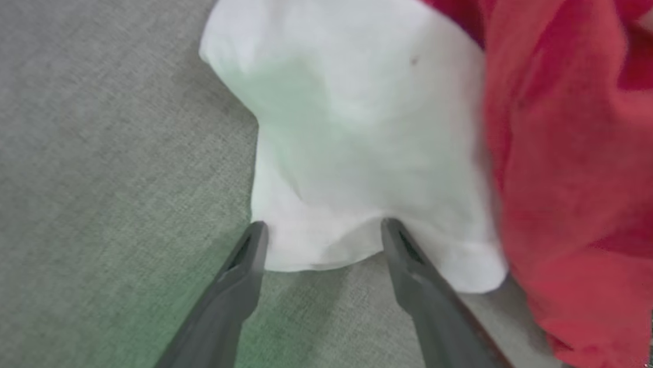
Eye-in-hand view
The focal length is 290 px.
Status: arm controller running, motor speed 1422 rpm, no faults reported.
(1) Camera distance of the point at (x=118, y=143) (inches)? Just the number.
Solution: 4.2
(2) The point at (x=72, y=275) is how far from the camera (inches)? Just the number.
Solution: 3.8
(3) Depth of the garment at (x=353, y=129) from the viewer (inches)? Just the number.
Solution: 3.9
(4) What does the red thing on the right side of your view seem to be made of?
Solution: Soft fabric
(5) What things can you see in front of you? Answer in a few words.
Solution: White cloth, red cloth, gray surface, gripper fingers
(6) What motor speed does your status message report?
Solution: My status message reports a motor speed of 1422 rpm.
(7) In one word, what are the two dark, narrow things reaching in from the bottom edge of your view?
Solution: Gripper
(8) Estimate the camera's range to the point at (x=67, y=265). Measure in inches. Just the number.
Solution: 3.8
